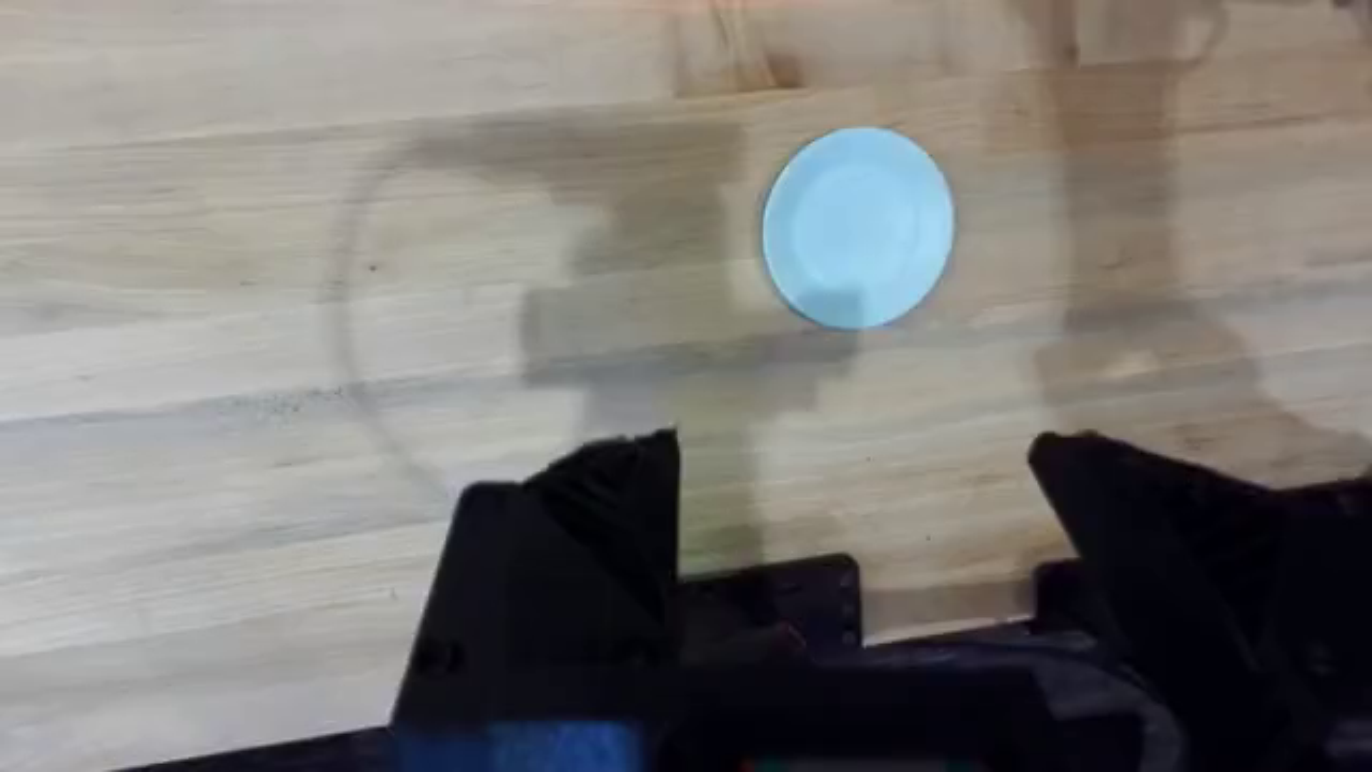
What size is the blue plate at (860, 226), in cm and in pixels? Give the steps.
Actual size ≈ 11.3 cm
Edges: (859, 129), (859, 327)
Size in pixels = 327 - 129 = 198 px
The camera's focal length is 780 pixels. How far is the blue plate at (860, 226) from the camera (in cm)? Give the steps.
Distance = focal length * actual size / size in pixels = 780 * 11.3 / 198 = 44.5 cm
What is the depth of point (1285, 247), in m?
0.502
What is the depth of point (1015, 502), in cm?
52.1
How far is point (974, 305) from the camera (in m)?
0.484
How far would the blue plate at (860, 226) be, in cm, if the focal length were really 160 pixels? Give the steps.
Distance = focal length * actual size / size in pixels = 160 * 11.3 / 198 = 9.1 cm
